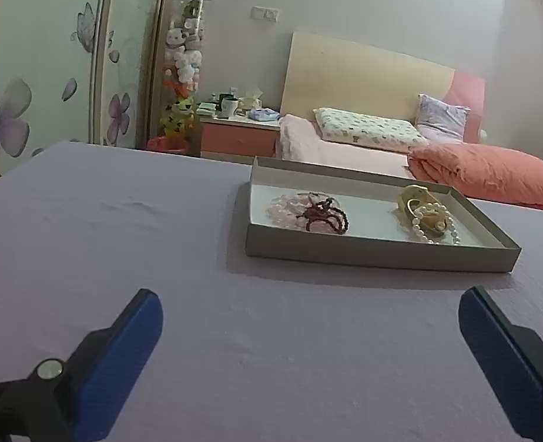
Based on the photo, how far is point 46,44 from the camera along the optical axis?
925 millimetres

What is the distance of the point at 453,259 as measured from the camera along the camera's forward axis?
0.358 meters

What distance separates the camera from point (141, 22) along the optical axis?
5.666 feet

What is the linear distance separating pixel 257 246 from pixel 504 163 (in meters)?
1.407

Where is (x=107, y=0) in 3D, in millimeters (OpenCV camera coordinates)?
(-731, -909, 1216)

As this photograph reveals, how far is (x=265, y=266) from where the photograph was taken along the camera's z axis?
34.2 cm

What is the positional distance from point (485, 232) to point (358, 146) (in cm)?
157.3

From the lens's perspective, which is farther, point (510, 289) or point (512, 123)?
point (512, 123)

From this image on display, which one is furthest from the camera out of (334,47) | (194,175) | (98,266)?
(334,47)

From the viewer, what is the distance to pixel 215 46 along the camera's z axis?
6.999ft

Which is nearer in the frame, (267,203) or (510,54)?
(267,203)

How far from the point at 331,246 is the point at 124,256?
19.8 cm

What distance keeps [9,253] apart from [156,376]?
0.203 m

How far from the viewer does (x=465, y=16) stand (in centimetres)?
203.5

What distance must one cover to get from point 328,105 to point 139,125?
1.242 meters

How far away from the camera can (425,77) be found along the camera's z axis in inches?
86.29

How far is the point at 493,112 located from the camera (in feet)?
7.761

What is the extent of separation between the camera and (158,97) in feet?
7.148

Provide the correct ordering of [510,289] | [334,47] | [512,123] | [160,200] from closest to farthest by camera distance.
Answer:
[510,289]
[160,200]
[334,47]
[512,123]

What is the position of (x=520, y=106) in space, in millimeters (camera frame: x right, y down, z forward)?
(2028, -919, 2339)

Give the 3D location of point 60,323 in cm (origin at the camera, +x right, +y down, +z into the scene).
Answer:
(-16.0, 7.9, 23.1)

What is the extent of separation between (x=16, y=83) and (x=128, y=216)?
0.841 meters
